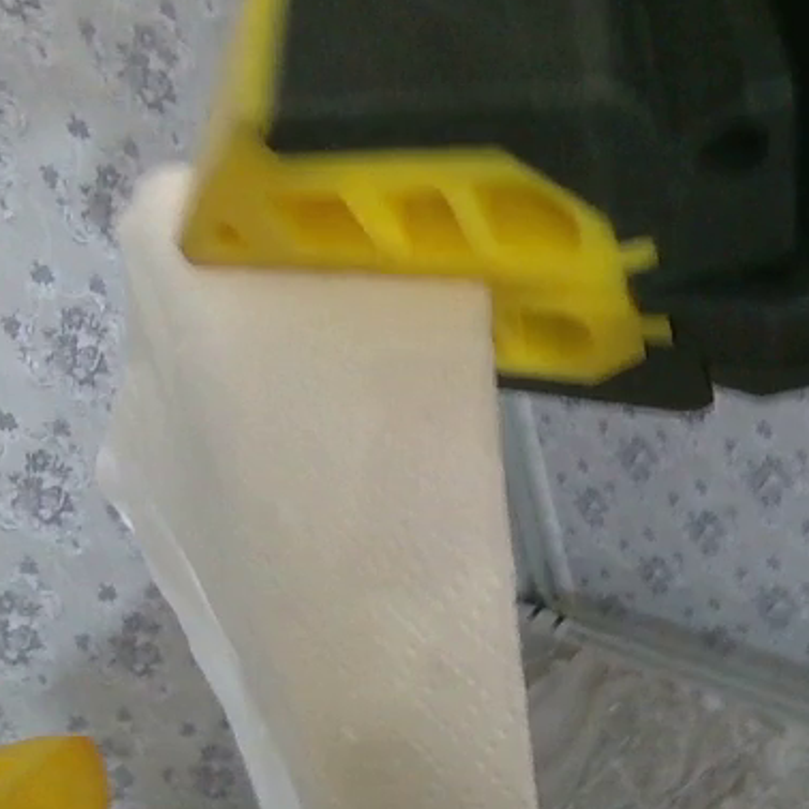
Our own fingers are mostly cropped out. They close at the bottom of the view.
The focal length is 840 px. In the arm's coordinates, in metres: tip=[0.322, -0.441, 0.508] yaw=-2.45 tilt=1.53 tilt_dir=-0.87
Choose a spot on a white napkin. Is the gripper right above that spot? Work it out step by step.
White napkin: at (386, 655)
Going straight down, the gripper lands at: (471, 779)
Offset right in the picture ≈ -0.004 m
Offset up in the picture ≈ 0.000 m
Picture right, in the arm's axes = (cos(yaw), sin(yaw)) = (cos(-2.45), sin(-2.45)) = (-0.770, -0.638)
Picture up, in the arm's axes = (-sin(yaw), cos(yaw)) = (0.638, -0.770)
Move = offset right × picture right + offset up × picture up = -0.004 × (-0.770, -0.638) + 0.000 × (0.638, -0.770) = (0.003, 0.003) m
Goal = tip + move = (0.322, -0.441) + (0.003, 0.003) = (0.325, -0.438) m
Distance to move = √(0.003² + 0.003²) = 0.004 m
Lined up (within 0.02 m)? 0.004 < 0.02, so yes
